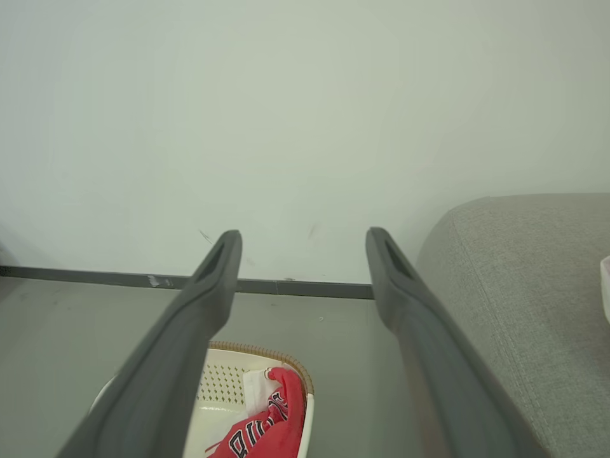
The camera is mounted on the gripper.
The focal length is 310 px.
In this image, the depth of point column 148, row 228 is roughly 740 mm.
Compared with point column 553, row 413, point column 114, row 90 is farther from the lens by 348 mm.
The camera's distance to point column 600, row 343 comes out to 229 mm.
Relative to the camera, point column 130, row 173 sits at a depth of 658 mm.
Relative to the camera, point column 281, row 423 sits at a depth of 399 mm.
Straight-line distance, point column 148, row 228 to point column 130, row 173: 144 mm.
